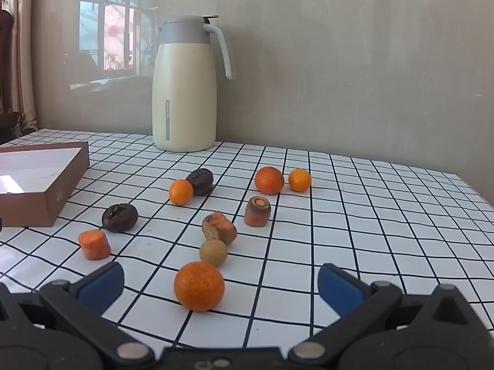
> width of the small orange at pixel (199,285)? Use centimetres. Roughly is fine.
Approximately 4 cm
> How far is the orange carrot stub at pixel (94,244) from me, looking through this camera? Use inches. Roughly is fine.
Approximately 10 in
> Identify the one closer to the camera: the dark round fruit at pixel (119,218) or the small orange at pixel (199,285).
The small orange
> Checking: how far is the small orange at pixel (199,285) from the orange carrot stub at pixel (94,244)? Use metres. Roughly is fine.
Approximately 0.12 m
